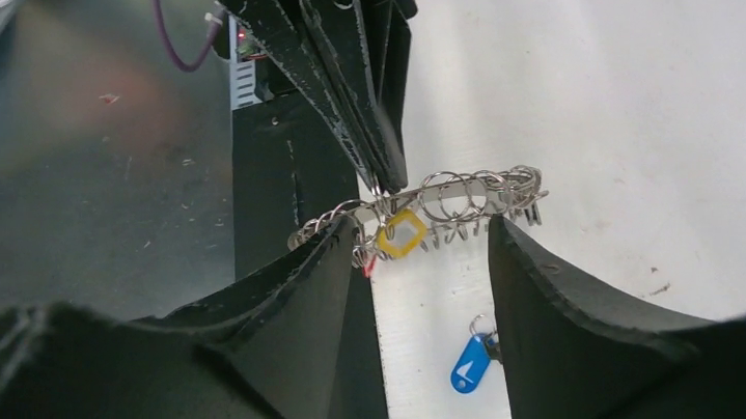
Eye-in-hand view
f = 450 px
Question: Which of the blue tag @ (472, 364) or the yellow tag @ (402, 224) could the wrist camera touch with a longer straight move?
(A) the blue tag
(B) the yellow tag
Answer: A

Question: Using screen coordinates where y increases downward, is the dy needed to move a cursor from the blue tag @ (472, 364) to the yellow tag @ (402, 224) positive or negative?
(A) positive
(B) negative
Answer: B

